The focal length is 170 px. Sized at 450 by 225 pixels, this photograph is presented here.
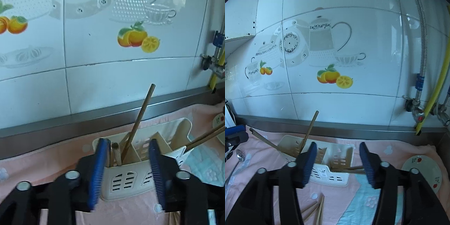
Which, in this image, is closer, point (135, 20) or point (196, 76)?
point (135, 20)

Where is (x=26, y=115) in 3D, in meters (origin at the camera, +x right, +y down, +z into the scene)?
(-0.179, 0.008, 0.310)

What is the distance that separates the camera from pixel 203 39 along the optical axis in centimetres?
36.1

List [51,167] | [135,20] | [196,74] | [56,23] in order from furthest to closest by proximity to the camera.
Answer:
[196,74] → [51,167] → [135,20] → [56,23]

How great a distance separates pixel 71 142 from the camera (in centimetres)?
35.2

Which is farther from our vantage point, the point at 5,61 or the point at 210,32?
the point at 210,32

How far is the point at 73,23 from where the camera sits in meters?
0.24

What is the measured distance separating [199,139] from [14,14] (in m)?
0.39

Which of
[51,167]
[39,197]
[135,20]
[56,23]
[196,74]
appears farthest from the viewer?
[196,74]

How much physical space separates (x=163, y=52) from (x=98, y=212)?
0.37 meters

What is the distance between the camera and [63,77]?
29.5 cm

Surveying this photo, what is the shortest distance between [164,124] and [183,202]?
24.9 centimetres

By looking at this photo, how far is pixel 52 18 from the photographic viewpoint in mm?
221

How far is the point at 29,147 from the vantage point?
12.88 inches

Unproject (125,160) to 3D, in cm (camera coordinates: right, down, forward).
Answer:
(2.2, 8.7, 29.1)

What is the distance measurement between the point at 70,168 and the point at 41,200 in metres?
0.31

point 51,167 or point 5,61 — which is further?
point 51,167

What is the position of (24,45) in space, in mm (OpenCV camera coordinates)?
(-148, -107, 229)

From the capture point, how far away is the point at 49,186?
0.07 m

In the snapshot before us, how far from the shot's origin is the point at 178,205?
0.219 ft

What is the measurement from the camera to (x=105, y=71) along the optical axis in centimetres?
32.3

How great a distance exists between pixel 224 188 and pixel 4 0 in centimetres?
32.1

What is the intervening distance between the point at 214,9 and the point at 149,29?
21.8cm
